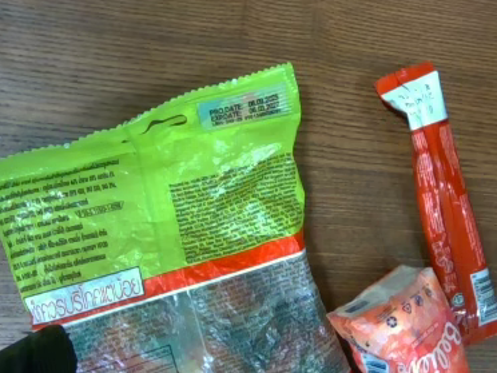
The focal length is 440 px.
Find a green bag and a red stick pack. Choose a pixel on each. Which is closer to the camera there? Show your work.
Green bag: pixel (159, 247), depth ≈ 18.7 cm
Red stick pack: pixel (445, 207), depth ≈ 22.4 cm
Comparison: 18.7 < 22.4
Closer: green bag
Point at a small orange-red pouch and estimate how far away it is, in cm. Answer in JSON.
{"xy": [412, 360], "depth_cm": 18.3}
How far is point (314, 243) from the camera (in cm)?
22.5
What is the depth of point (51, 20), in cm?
20.4
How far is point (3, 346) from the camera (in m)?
0.200
